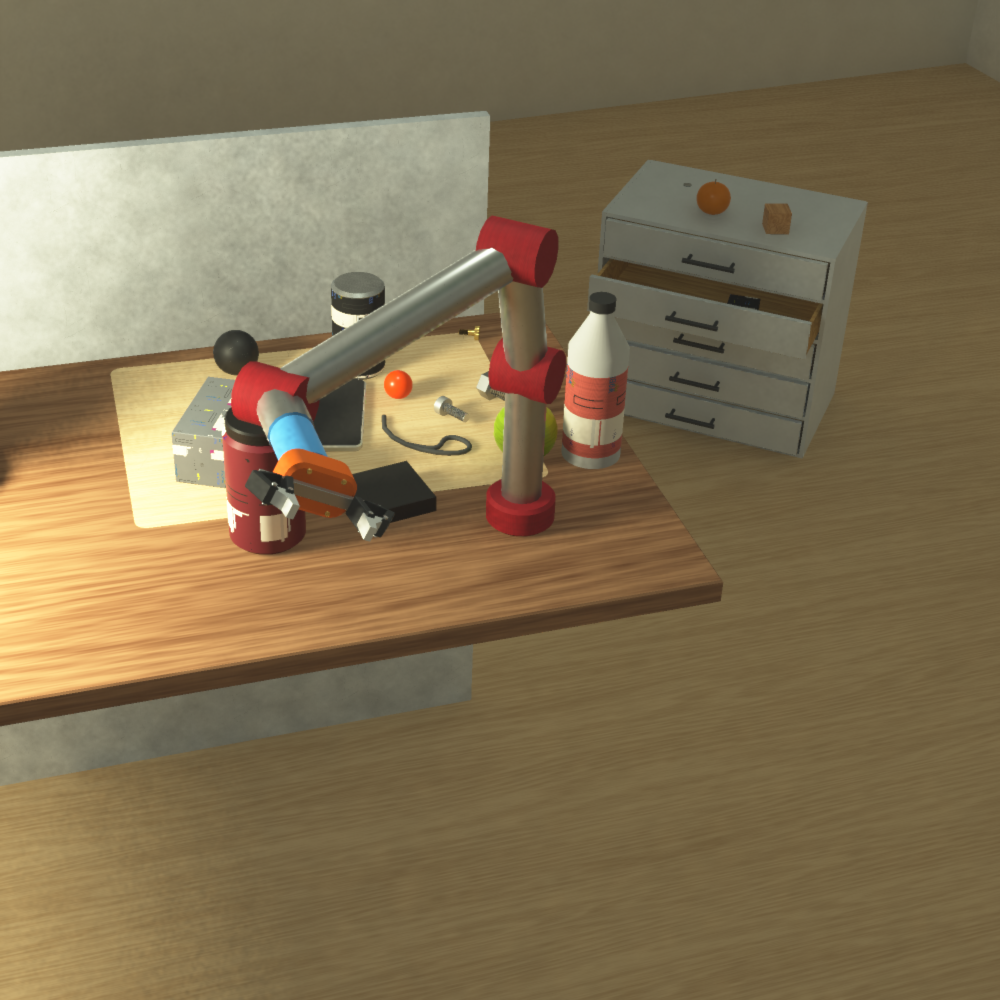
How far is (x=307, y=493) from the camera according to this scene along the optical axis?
1.414m

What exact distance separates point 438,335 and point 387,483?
385 mm

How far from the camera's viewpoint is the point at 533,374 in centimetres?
168.9

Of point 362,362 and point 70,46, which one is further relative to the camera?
point 70,46

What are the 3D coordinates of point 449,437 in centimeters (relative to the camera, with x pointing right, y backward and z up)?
(-6.0, -195.5, 7.4)

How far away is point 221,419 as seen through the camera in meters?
1.852

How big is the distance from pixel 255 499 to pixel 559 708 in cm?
136.9

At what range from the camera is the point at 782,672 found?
10.107 ft

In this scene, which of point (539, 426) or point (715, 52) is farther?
point (715, 52)

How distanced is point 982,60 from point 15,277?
173.98 inches

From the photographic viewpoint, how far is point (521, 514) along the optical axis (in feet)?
5.848

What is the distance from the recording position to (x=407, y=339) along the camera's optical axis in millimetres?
1574

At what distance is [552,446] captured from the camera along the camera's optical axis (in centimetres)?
191.1

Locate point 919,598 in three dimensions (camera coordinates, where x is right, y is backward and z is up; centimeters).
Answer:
(83.9, -328.2, -19.7)

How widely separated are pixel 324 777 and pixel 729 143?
304.3 centimetres

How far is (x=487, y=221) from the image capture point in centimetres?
159.2

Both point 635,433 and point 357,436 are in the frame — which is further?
point 635,433
